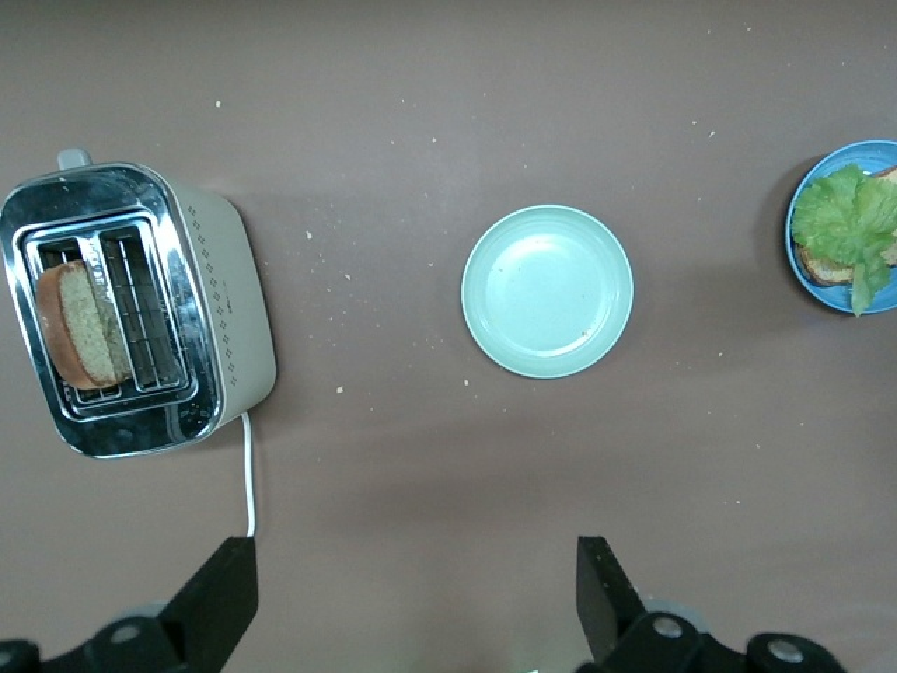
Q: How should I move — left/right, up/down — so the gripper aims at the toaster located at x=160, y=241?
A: 23.4 cm to the left, then 12.0 cm up
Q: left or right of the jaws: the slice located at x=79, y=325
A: Left
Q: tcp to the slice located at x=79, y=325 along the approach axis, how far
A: 26.3 cm
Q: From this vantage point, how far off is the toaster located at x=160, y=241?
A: 44.9 cm
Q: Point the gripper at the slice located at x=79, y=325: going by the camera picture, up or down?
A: Up
